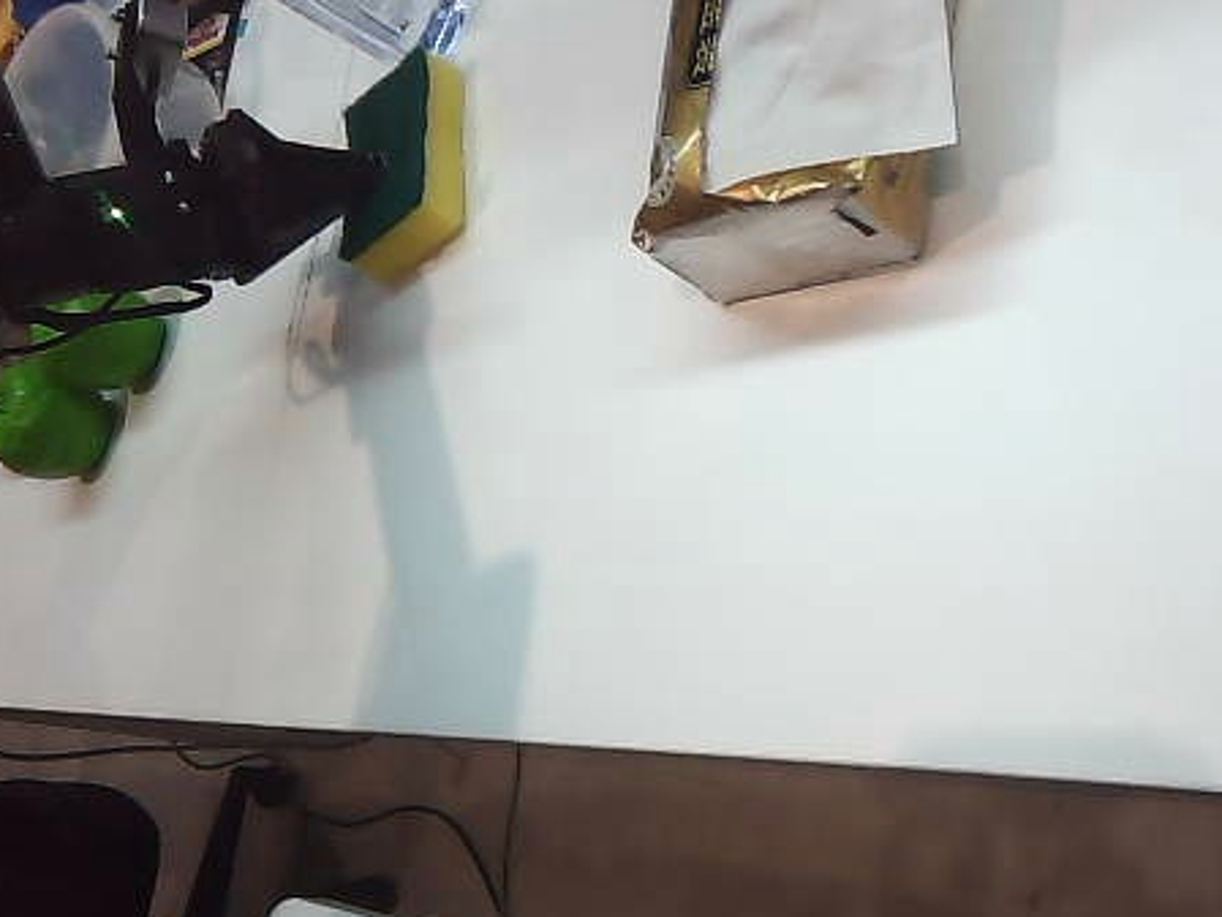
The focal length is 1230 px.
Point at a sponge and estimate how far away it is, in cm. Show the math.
Location: (406, 121)
Endpoints: (400, 279), (409, 56)
Size in the image = √((409 − 400)² + (279 − 56)²) = 223 px
True size ≈ 11.7 cm
Distance from the camera = focal length × true size ÷ size in the image = 1230 × 11.7 ÷ 223 = 64.5 cm
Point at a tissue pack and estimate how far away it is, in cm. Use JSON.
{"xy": [806, 224], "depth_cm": 42.0}
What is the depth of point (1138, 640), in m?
0.350
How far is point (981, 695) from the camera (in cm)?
38.0
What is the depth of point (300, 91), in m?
0.822
